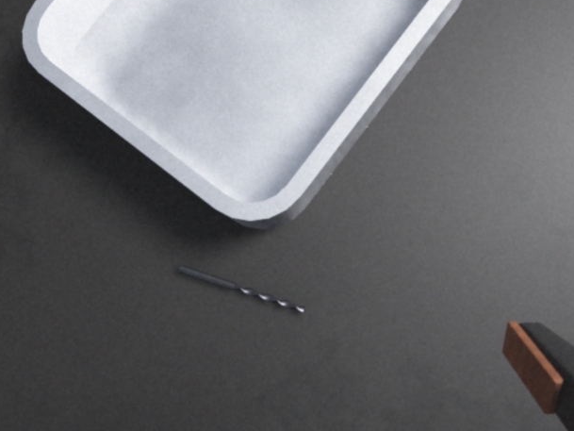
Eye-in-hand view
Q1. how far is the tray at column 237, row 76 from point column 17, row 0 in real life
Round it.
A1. 5 inches.

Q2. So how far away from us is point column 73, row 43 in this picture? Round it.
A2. 8 inches.

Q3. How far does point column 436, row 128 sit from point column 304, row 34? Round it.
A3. 3 inches.

